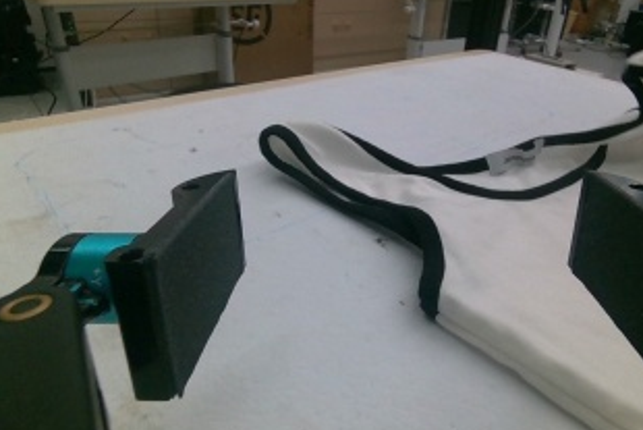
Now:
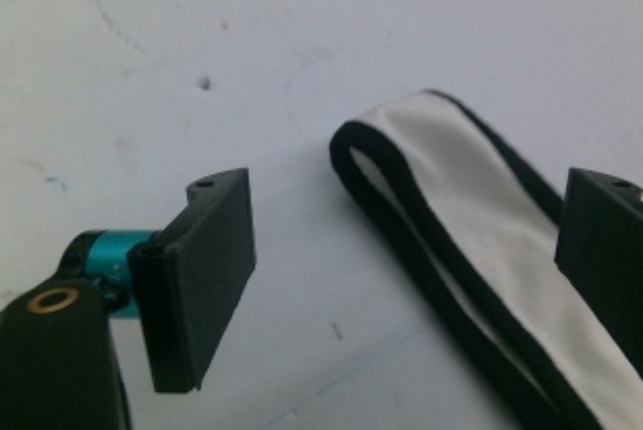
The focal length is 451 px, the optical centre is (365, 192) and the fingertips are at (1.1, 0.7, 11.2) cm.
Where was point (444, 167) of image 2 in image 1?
[325, 149]
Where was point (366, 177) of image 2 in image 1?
[284, 156]
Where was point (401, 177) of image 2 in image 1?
[301, 153]
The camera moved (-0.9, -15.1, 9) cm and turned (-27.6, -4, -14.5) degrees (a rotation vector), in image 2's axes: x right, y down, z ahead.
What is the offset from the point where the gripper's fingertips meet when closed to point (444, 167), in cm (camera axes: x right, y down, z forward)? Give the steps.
Same point in image 1: (325, 149)
Lens distortion: small
Corrected for the turn = (325, 149) rotated by (27.6, 4, 14.5) degrees = (398, -105)
Shift in y = -105 - 167 = -272 px
Pixels from centre = -105 - 192 = -297 px
Depth = (focal length · move down - pixels from centre · move ahead) / shift = (451 · (-15.1) - (-297) · 9) / (-272) = (-6810.1 - (-2673)) / (-272) = -4137.1 / (-272) = 15.2 cm
Right of the camera = (x - centre x) · depth / focal length = (444 - 365) · 15.2 / 451 = 2.7 cm
Down from the camera = (y - centre y) · depth / focal length = (167 - 192) · 15.2 / 451 = -0.8 cm
Offset = (right, down, depth) - fingertips = (2.7, -0.8, 15.2) - (1.1, 0.7, 11.2) = (1.6, -1.5, 4.0) cm
Between the fingers? no
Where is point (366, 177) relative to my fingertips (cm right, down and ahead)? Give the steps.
Same point in image 1: (284, 156)
Lens distortion: small
Corrected for the turn = (284, 156) rotated by (27.6, 4, 14.5) degrees = (349, -108)
Shift in y = -108 - 177 = -285 px
Pixels from centre = -108 - 192 = -300 px
Depth = (focal length · move down - pixels from centre · move ahead) / shift = (451 · (-15.1) - (-300) · 9) / (-285) = (-6810.1 - (-2700)) / (-285) = -4110.1 / (-285) = 14.4 cm
Right of the camera = (x - centre x) · depth / focal length = (366 - 365) · 14.4 / 451 = 0.0 cm
Down from the camera = (y - centre y) · depth / focal length = (177 - 192) · 14.4 / 451 = -0.5 cm
Offset = (right, down, depth) - fingertips = (0.0, -0.5, 14.4) - (1.1, 0.7, 11.2) = (-1.1, -1.2, 3.2) cm
Between the fingers? no
